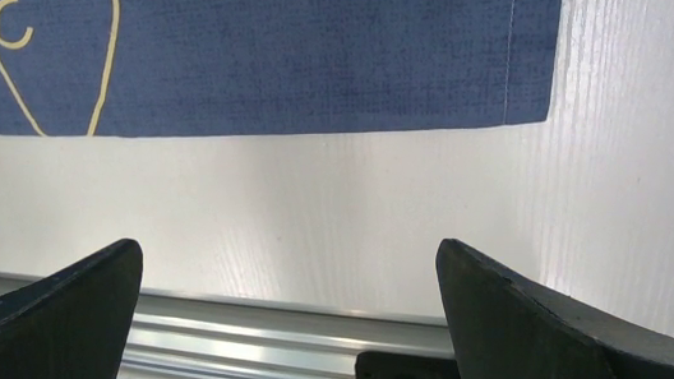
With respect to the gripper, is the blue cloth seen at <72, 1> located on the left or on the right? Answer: left
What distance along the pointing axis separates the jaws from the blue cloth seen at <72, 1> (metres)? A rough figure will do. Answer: 0.18 m
